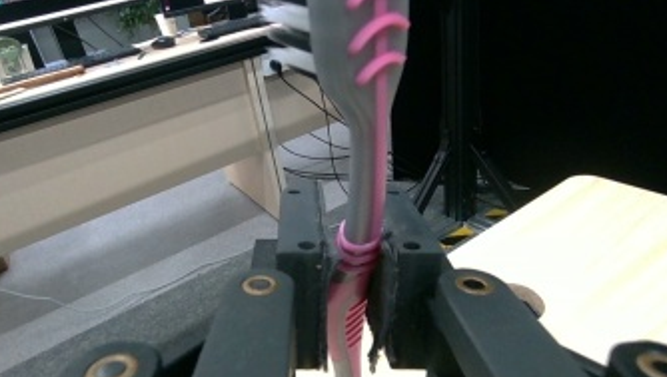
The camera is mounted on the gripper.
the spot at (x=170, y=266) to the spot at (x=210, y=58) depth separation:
2.4 feet
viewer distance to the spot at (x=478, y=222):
5.1 feet
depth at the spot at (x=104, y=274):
5.4 feet
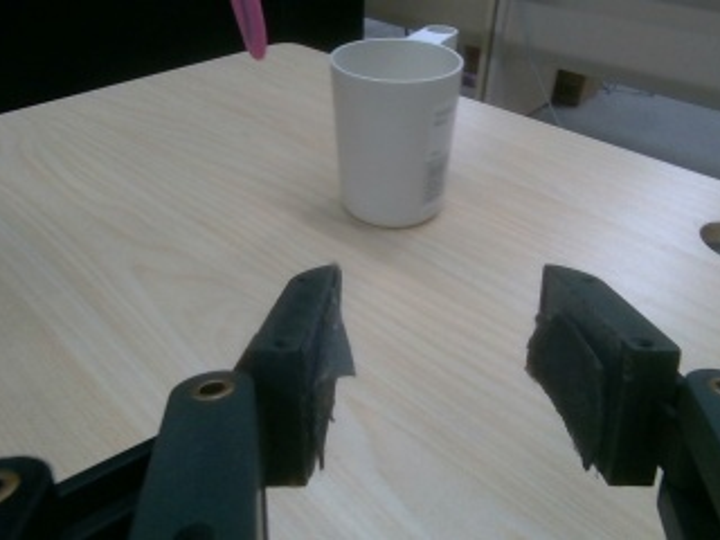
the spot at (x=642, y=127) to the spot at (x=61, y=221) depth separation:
5.4 feet
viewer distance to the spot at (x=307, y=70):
1.8 feet
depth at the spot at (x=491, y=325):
0.8 feet
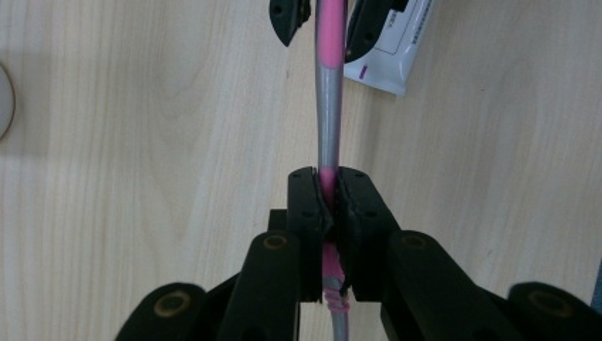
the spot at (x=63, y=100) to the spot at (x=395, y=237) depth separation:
0.4 feet
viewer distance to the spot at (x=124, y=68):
0.6 feet
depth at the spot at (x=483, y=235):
0.6 feet
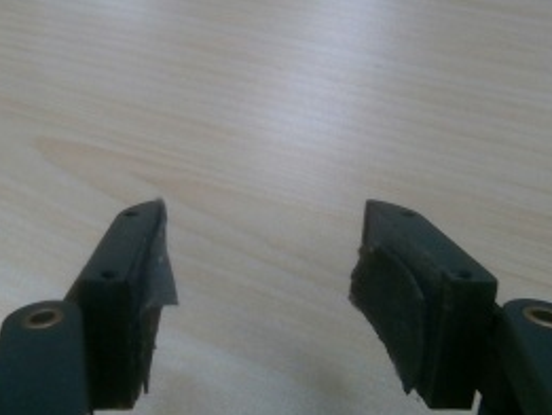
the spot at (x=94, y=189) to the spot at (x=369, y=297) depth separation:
0.2 feet
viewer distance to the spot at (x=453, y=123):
0.7 feet
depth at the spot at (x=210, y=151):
0.6 feet
